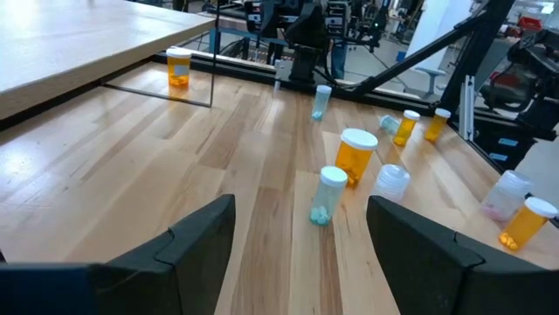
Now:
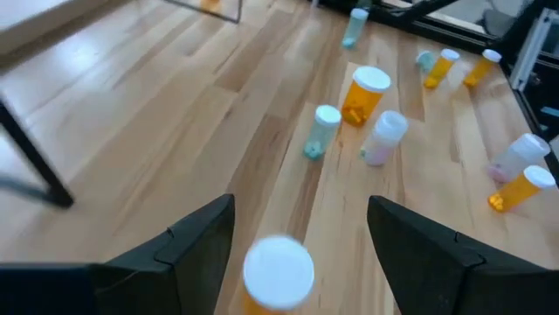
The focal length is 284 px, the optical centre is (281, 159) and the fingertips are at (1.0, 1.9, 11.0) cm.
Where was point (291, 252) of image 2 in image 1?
out of view
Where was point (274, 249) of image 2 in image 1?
out of view
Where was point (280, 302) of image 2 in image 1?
out of view
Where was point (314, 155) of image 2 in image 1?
[323, 221]
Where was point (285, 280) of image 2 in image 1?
out of view
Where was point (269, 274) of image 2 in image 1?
out of view
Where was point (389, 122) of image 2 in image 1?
[393, 174]
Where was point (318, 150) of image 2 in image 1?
[325, 215]
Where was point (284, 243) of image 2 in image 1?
out of view
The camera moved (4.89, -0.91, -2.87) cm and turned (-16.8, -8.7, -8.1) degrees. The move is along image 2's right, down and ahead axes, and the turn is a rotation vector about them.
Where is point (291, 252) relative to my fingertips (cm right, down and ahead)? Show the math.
Same point in image 1: out of view, so can't triangulate
Estimated depth ≈ 18.5 cm
Right of the camera = (x − centre x) × depth / focal length = (291 − 281) × 18.5 / 284 = 0.7 cm
Down from the camera = (y − centre y) × depth / focal length = (252 − 159) × 18.5 / 284 = 6.1 cm
From the fingertips = (right, down, depth) − fingertips = (0.7, 6.1, 18.5) − (1.0, 1.9, 11.0) = (-0.3, 4.2, 7.5) cm
Between the fingers? no
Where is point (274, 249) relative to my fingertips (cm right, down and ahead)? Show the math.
Same point in image 1: out of view, so can't triangulate
Estimated depth ≈ 18.4 cm
Right of the camera = (x − centre x) × depth / focal length = (274 − 281) × 18.4 / 284 = -0.5 cm
Down from the camera = (y − centre y) × depth / focal length = (249 − 159) × 18.4 / 284 = 5.8 cm
From the fingertips = (right, down, depth) − fingertips = (-0.5, 5.8, 18.4) − (1.0, 1.9, 11.0) = (-1.5, 3.9, 7.4) cm
Between the fingers? no
